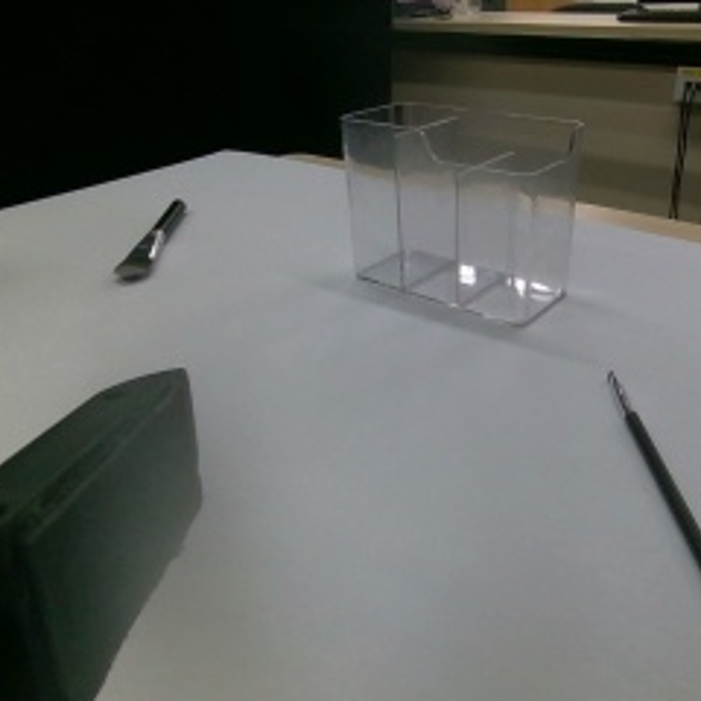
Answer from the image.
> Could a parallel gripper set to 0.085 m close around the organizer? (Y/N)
N.
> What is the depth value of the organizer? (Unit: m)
Approximately 0.325 m.
